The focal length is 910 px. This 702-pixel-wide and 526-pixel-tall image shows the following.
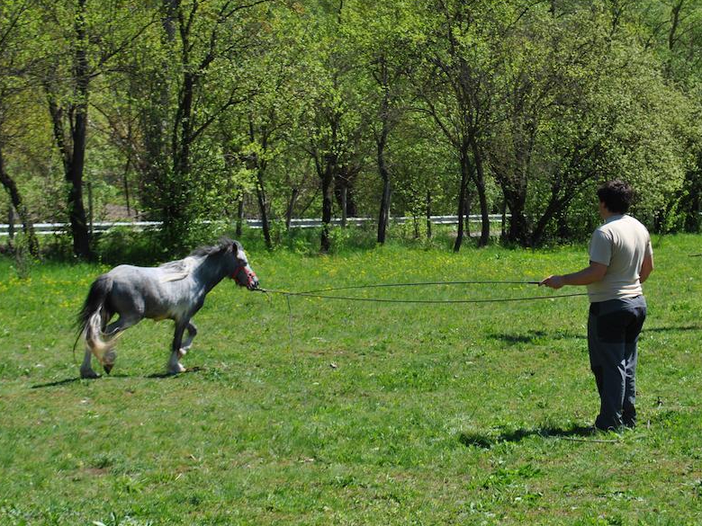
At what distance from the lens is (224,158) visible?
94.7 ft

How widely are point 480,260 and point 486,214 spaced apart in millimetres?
6720

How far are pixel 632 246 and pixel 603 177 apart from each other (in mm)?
27083

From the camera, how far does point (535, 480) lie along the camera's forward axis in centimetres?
809

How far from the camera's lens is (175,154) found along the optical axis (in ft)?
90.6

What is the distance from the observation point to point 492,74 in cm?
3342

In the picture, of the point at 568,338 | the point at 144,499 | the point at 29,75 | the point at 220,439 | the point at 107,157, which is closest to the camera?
the point at 144,499

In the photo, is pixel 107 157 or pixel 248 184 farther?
pixel 107 157

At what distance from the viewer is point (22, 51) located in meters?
24.2

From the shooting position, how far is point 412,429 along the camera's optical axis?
397 inches

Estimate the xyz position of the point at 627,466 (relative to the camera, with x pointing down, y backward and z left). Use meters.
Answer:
(1.85, -8.32, -2.52)

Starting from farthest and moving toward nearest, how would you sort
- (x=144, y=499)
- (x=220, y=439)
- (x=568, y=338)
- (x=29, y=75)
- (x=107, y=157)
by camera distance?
(x=107, y=157) → (x=29, y=75) → (x=568, y=338) → (x=220, y=439) → (x=144, y=499)

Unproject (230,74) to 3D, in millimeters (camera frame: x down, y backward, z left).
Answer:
(-5787, -27832, 3678)

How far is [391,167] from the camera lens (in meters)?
43.4

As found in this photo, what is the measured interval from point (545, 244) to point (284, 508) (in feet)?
100

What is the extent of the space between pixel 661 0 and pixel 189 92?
3757 cm

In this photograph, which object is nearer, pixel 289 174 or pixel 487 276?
pixel 487 276

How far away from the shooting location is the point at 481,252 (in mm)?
33205

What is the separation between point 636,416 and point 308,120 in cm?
2390

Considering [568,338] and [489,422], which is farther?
[568,338]

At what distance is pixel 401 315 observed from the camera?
18.6 metres

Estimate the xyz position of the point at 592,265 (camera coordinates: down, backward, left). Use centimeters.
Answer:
(3, -917, -243)

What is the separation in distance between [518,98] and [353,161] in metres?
8.66
